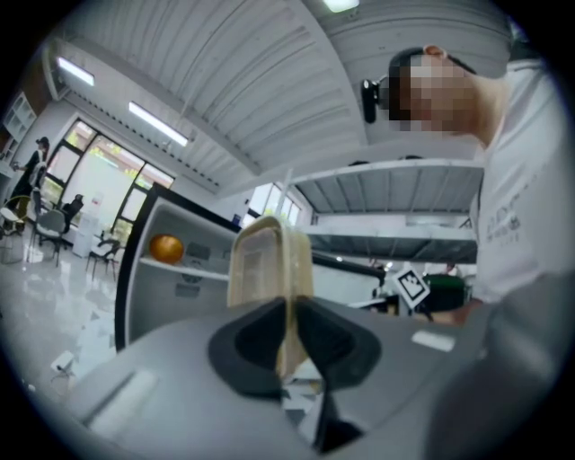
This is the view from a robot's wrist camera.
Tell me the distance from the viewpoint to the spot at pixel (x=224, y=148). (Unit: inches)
Around 75.5 inches
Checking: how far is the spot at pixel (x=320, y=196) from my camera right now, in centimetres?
Around 118.9 centimetres
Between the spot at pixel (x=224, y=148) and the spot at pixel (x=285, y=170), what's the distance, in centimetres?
Around 108.5 centimetres
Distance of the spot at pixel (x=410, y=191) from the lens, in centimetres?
Around 76.9 centimetres
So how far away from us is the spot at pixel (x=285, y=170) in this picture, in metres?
Around 2.126 metres
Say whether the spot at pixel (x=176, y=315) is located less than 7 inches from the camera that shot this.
Nope
